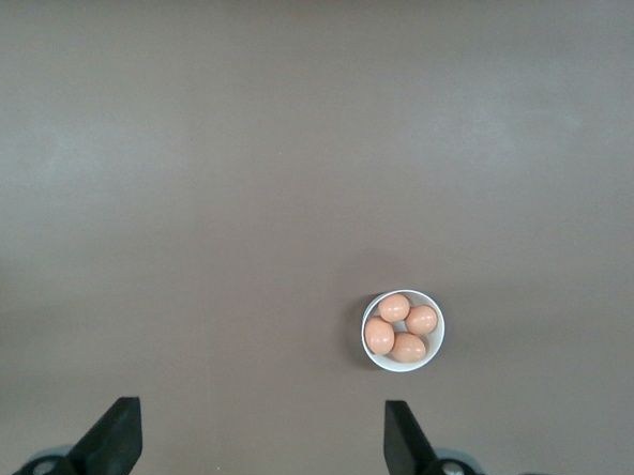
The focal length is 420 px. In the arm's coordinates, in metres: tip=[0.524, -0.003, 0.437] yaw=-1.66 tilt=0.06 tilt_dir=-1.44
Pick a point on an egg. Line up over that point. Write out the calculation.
Egg: at (378, 331)
Spot straight below the gripper: (266, 268)
Error right in the image ≈ 0.154 m
Error up in the image ≈ -0.085 m
Image right, in the arm's axes = (cos(yaw), sin(yaw)) = (cos(-1.66), sin(-1.66)) = (-0.089, -0.996)
Image up, in the arm's axes = (-sin(yaw), cos(yaw)) = (0.996, -0.089)
Move = error right * image right + error up * image up = 0.154 * (-0.089, -0.996) + (-0.085) * (0.996, -0.089) = (-0.098, -0.146) m
Target = tip + move = (0.524, -0.003) + (-0.098, -0.146) = (0.426, -0.149) m
Distance to move = sqrt((-0.098)^2 + (-0.146)^2) = 0.176 m
Lined up before moving (within 0.02 m)? 0.176 >= 0.02, so no
